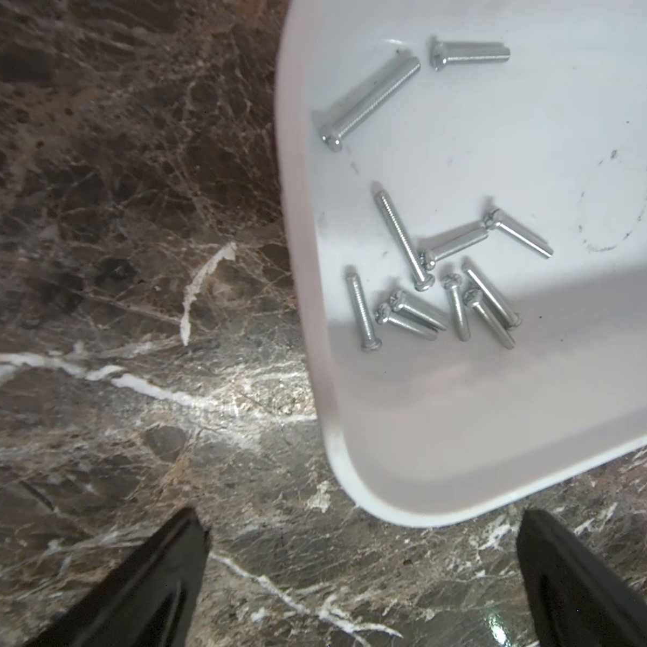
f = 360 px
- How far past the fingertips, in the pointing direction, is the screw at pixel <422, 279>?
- Roughly 3.3 in ahead of the tips.
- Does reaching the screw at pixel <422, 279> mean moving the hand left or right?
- It's right for the screw at pixel <422, 279>.
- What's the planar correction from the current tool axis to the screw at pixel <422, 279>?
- Go 1.0 in right and 1.3 in up.
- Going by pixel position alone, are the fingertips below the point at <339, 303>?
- Yes.
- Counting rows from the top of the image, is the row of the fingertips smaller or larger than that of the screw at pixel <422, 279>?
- The row number is larger for the fingertips.
